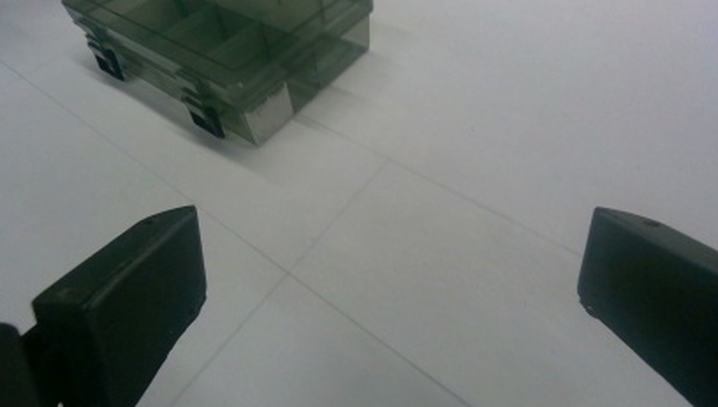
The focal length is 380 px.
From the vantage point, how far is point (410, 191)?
9.14 inches

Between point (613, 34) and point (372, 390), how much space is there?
32.2cm

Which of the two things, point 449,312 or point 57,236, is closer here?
point 449,312

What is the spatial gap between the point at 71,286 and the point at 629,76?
0.339 m

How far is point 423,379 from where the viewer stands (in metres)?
0.174

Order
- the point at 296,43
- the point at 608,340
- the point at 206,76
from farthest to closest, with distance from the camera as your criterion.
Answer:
the point at 296,43 → the point at 206,76 → the point at 608,340

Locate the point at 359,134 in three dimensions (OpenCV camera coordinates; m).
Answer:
(0.001, -0.047, 0.261)

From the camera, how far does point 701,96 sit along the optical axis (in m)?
0.260

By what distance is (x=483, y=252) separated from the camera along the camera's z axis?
20.6cm

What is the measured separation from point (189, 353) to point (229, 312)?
2.6cm

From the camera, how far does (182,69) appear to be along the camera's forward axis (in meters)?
0.239

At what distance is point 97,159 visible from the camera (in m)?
0.265

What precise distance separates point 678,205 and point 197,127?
30.7 centimetres

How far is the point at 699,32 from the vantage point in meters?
0.298

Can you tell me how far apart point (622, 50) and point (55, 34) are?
1.652ft

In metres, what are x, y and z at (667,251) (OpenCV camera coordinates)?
(0.056, 0.009, 0.070)

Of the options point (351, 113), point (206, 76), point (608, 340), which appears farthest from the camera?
point (351, 113)

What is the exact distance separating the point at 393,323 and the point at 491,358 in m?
0.048

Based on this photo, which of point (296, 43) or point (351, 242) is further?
point (296, 43)

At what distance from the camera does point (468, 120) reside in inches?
10.28

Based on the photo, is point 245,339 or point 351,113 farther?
point 351,113

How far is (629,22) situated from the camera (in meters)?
0.311

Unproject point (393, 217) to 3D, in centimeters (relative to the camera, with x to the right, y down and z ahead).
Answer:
(2.0, 0.8, 22.2)
